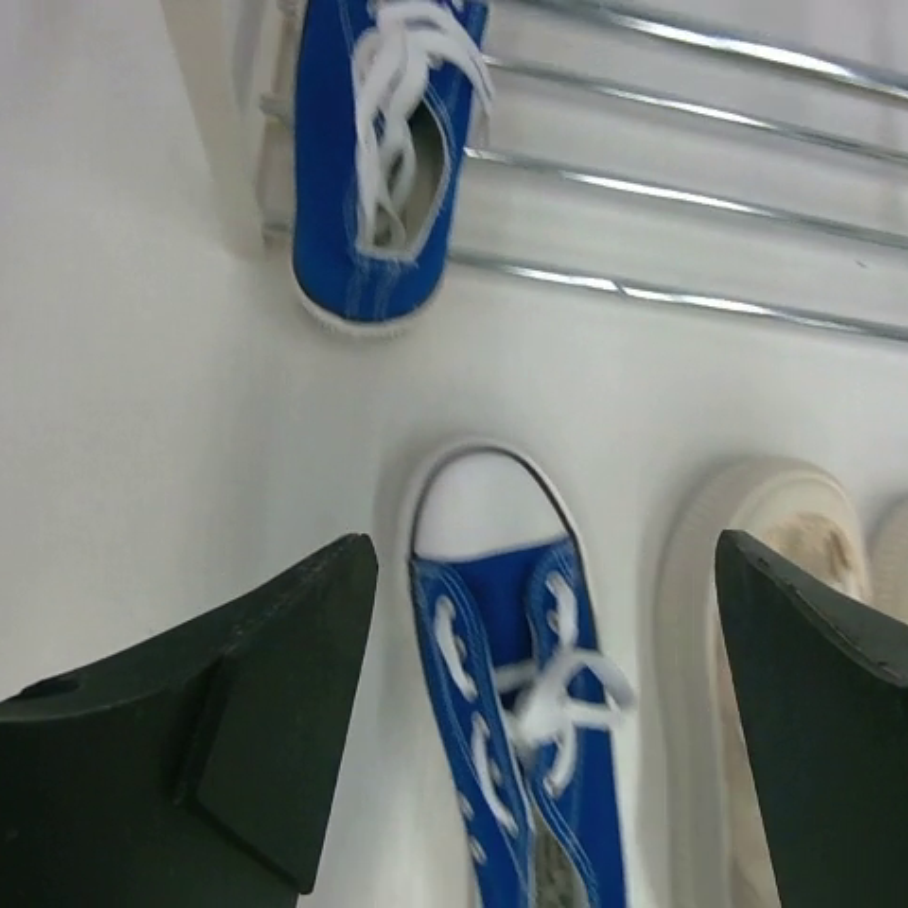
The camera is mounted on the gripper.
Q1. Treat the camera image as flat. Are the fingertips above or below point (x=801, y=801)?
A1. In the camera image, the fingertips are above point (x=801, y=801).

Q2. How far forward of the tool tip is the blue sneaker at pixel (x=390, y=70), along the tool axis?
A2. That'd be 21.4 centimetres.

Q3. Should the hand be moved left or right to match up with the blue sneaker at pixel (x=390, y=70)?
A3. It's left for the blue sneaker at pixel (x=390, y=70).

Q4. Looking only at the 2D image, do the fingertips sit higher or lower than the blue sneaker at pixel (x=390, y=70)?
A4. The fingertips are lower in the 2D image.

